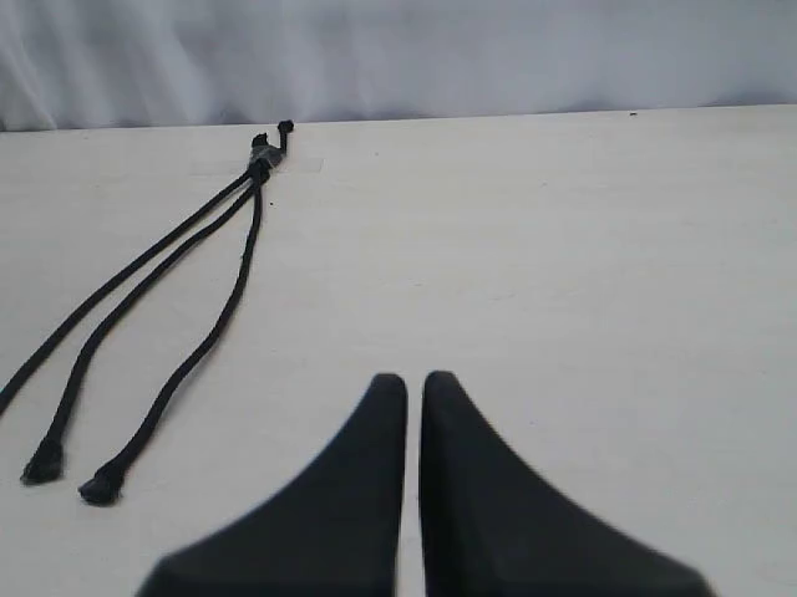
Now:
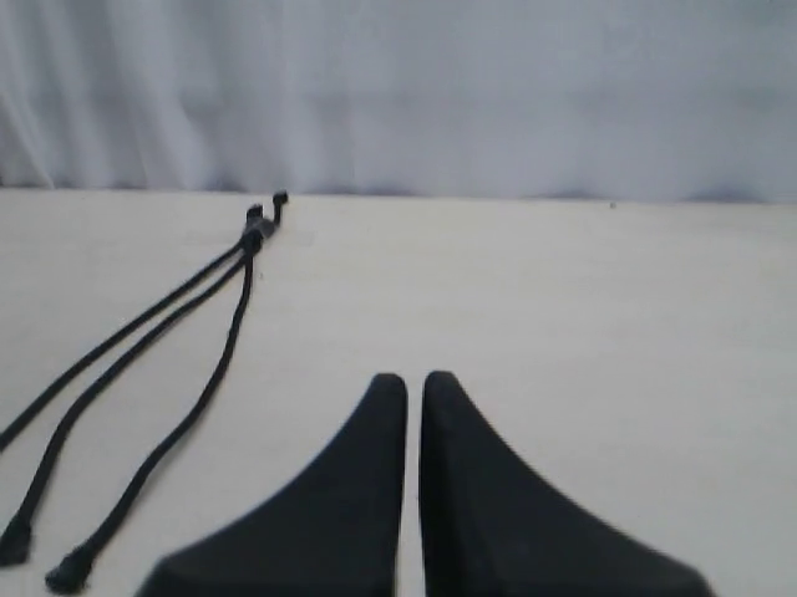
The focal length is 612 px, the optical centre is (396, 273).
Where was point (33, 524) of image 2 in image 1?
[63, 443]
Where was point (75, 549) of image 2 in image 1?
[106, 464]
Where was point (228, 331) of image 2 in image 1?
[241, 259]
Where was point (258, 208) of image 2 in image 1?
[263, 136]
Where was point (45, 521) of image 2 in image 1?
[75, 440]
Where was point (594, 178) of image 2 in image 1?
[609, 87]
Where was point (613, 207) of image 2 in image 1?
[632, 115]
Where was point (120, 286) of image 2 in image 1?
[130, 221]
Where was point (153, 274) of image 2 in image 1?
[163, 207]
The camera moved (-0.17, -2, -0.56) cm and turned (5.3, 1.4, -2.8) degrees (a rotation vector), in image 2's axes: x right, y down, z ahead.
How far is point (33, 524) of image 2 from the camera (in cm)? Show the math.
In image 1: (63, 443)
Lens distortion: small
Corrected for the turn = (63, 443) rotated by (-5.3, -1.4, 2.8) degrees = (23, 491)
Shift in y = 491 - 524 = -33 px
Pixels from centre = 491 - 273 = 218 px
Depth = (focal length × move down - pixels from centre × move ahead) / shift = (612 × (-2) - 218 × (-0.56)) / (-33) = (-1224 - (-122.08)) / (-33) = -1101.92 / (-33) = 33.4 cm
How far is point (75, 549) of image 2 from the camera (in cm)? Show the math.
In image 1: (106, 464)
Lens distortion: small
Corrected for the turn = (106, 464) rotated by (-5.3, -1.4, 2.8) degrees = (67, 515)
Shift in y = 515 - 549 = -34 px
Pixels from centre = 515 - 273 = 242 px
Depth = (focal length × move down - pixels from centre × move ahead) / shift = (612 × (-2) - 242 × (-0.56)) / (-34) = (-1224 - (-135.52)) / (-34) = -1088.48 / (-34) = 32.0 cm
